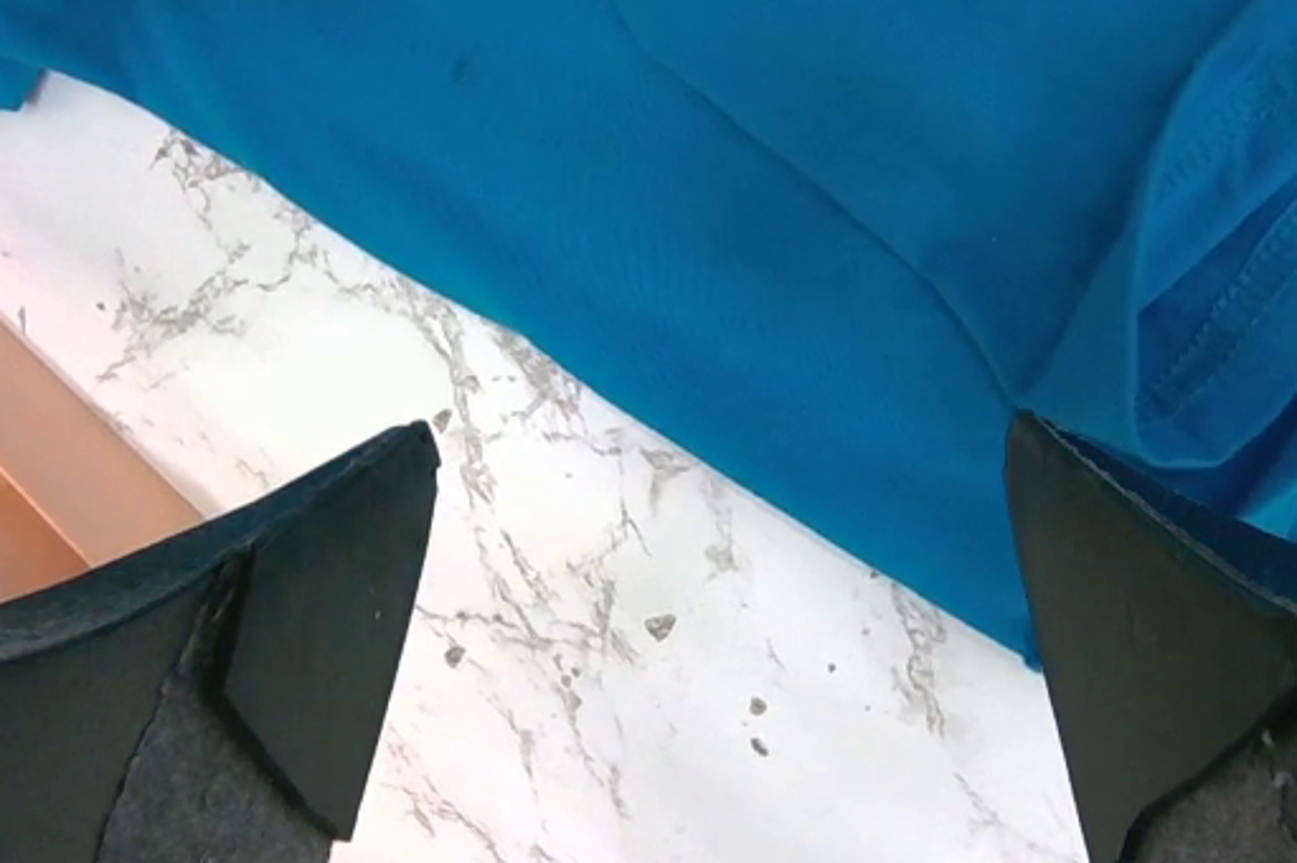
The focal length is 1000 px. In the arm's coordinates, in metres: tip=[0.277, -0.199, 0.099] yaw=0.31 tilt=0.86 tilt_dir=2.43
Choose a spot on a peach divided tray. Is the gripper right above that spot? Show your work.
Peach divided tray: pixel (29, 493)
Spot straight below the gripper: (911, 347)
Error right in the picture: about -0.309 m
Error up in the picture: about -0.077 m
Picture right, in the arm's axes = (cos(yaw), sin(yaw)) = (cos(0.31), sin(0.31)) = (0.952, 0.305)
Picture up, in the arm's axes = (-sin(yaw), cos(yaw)) = (-0.305, 0.952)
Move = error right * picture right + error up * picture up = -0.309 * (0.952, 0.305) + (-0.077) * (-0.305, 0.952) = (-0.271, -0.168) m
New position = tip + move = (0.277, -0.199) + (-0.271, -0.168) = (0.006, -0.367) m
Length of the move = sqrt((-0.271)^2 + (-0.168)^2) = 0.319 m
Lined up (within 0.02 m)? 0.319 >= 0.02, so no
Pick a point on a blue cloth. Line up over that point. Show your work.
Blue cloth: pixel (879, 79)
Spot straight below the gripper: (911, 347)
Error right in the picture: about -0.008 m
Error up in the picture: about 0.057 m
Picture right, in the arm's axes = (cos(yaw), sin(yaw)) = (cos(0.31), sin(0.31)) = (0.952, 0.305)
Picture up, in the arm's axes = (-sin(yaw), cos(yaw)) = (-0.305, 0.952)
Move = error right * picture right + error up * picture up = -0.008 * (0.952, 0.305) + 0.057 * (-0.305, 0.952) = (-0.025, 0.052) m
New position = tip + move = (0.277, -0.199) + (-0.025, 0.052) = (0.252, -0.147) m
Length of the move = sqrt((-0.025)^2 + 0.052^2) = 0.058 m
Already lined up (within 0.02 m)? 0.058 >= 0.02, so no
